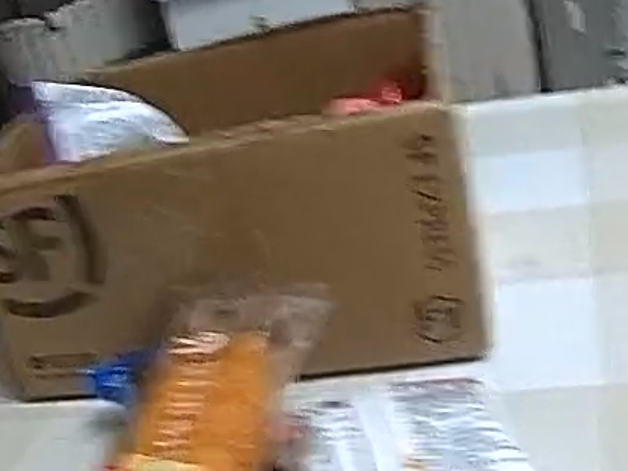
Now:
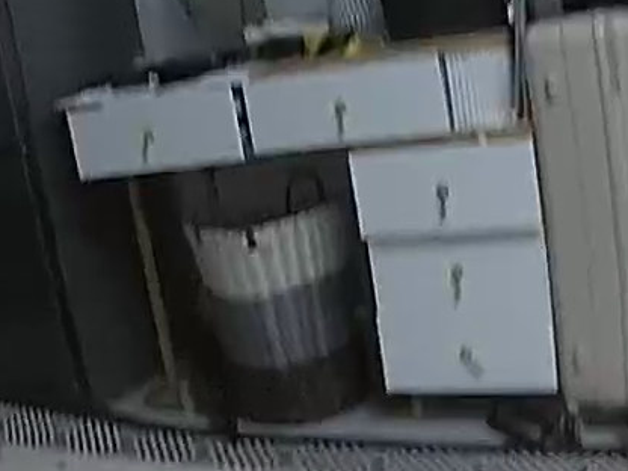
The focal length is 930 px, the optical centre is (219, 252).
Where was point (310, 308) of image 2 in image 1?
hidden
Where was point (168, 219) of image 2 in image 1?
out of view
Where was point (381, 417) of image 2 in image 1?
hidden
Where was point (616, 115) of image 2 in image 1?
out of view
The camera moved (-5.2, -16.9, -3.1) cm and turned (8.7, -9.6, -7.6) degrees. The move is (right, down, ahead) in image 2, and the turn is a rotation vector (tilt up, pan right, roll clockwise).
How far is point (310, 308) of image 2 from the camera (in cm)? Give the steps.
In image 1: hidden, so can't triangulate
Estimated depth ≈ 192.8 cm
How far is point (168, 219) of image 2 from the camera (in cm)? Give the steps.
In image 1: out of view, so can't triangulate
Estimated depth ≈ 218.9 cm
